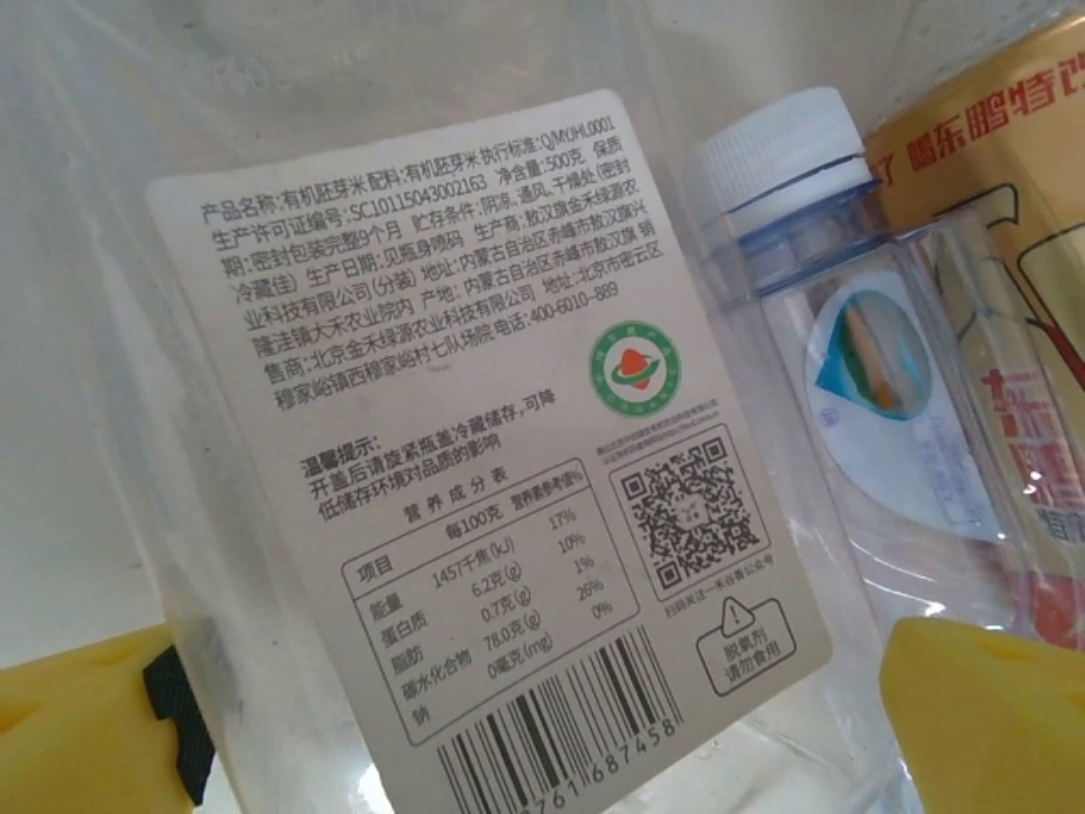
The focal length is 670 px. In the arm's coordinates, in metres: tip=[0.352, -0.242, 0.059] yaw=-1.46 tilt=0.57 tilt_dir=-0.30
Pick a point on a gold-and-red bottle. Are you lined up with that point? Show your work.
Gold-and-red bottle: pixel (1001, 187)
Going straight down, the gripper lands at: (554, 654)
Gap right in the image ≈ 0.074 m
Gap up in the image ≈ 0.070 m
Image right, in the arm's axes = (cos(yaw), sin(yaw)) = (cos(-1.46), sin(-1.46)) = (0.111, -0.994)
Image up, in the arm's axes = (-sin(yaw), cos(yaw)) = (0.994, 0.111)
Move = gap right · image right + gap up · image up = 0.074 · (0.111, -0.994) + 0.070 · (0.994, 0.111) = (0.078, -0.066) m
New position = tip + move = (0.352, -0.242) + (0.078, -0.066) = (0.430, -0.308) m
Distance to move = √(0.078² + (-0.066)²) = 0.102 m
Lined up (within 0.02 m)? 0.102 ≥ 0.02, so no
